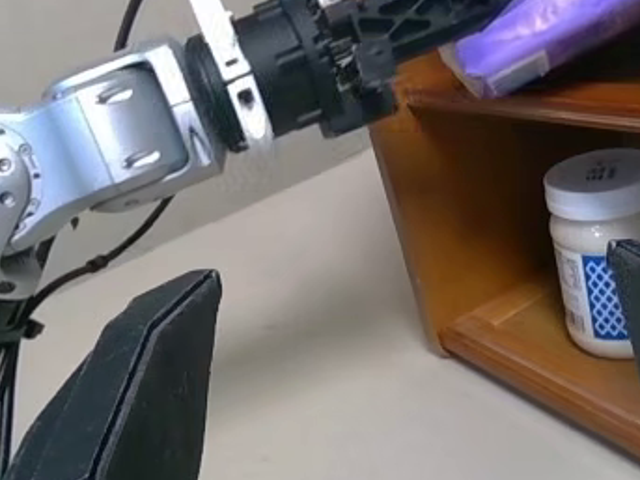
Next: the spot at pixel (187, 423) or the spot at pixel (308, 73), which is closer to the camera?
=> the spot at pixel (187, 423)
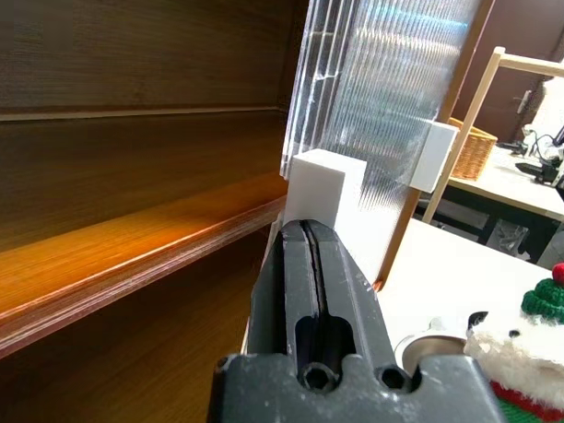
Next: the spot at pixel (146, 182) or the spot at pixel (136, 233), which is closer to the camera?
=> the spot at pixel (136, 233)
